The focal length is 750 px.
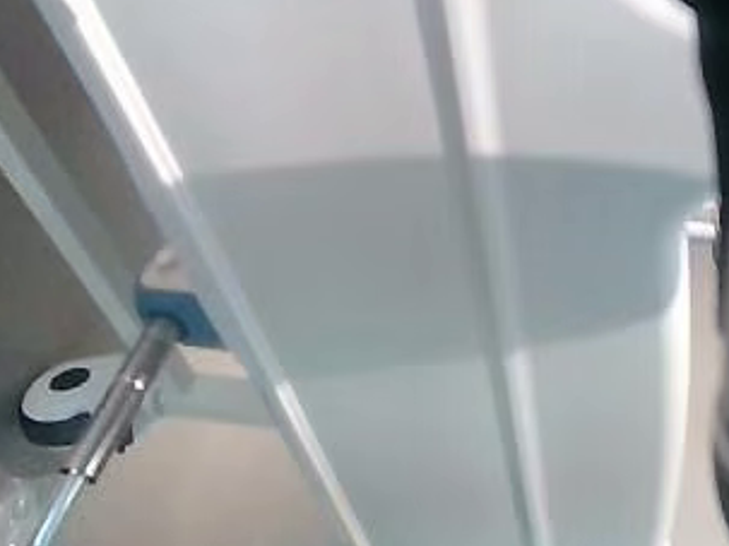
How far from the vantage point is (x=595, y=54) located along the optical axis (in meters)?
0.19

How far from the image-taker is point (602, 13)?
180mm

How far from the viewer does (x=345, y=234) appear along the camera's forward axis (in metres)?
0.28

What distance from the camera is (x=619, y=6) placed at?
178mm

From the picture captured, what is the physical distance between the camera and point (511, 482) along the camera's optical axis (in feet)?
1.23

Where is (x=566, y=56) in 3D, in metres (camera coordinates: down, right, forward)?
(-0.058, 0.054, 0.193)

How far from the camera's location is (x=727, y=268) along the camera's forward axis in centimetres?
7.8

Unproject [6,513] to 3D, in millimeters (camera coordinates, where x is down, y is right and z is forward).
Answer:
(239, -353, 854)

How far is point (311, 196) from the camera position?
268mm

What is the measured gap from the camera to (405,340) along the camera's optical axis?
315 mm

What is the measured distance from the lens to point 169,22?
23.0 centimetres
